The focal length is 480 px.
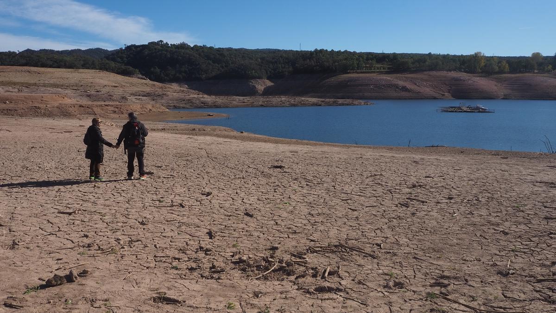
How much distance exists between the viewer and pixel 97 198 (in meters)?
7.77

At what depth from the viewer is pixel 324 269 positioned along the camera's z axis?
5176mm

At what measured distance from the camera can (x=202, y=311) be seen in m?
4.17

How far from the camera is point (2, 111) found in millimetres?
25797

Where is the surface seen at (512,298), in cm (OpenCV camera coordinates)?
(224, 136, 454)

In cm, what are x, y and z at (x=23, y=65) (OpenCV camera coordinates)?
(-3724, -1331, 6962)

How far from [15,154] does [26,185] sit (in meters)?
4.22

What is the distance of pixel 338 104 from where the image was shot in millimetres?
61469

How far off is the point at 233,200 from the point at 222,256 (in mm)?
2503

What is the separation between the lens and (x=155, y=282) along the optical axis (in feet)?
15.6

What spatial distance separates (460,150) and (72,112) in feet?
73.5

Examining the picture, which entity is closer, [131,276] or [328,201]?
[131,276]

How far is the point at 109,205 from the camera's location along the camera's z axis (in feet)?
24.2

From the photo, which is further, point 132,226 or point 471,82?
point 471,82

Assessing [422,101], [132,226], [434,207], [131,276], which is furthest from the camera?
[422,101]

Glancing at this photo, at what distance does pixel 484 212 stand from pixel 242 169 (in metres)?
5.44

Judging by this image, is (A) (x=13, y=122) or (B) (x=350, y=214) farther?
(A) (x=13, y=122)

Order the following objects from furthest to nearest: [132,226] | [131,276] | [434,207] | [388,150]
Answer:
1. [388,150]
2. [434,207]
3. [132,226]
4. [131,276]

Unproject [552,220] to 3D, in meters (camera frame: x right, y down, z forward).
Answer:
(4.04, 0.95, 6.99)

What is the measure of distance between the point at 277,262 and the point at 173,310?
4.83 ft

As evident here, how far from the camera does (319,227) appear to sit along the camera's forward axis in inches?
261

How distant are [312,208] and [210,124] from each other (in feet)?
83.7

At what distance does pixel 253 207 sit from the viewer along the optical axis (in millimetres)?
7578
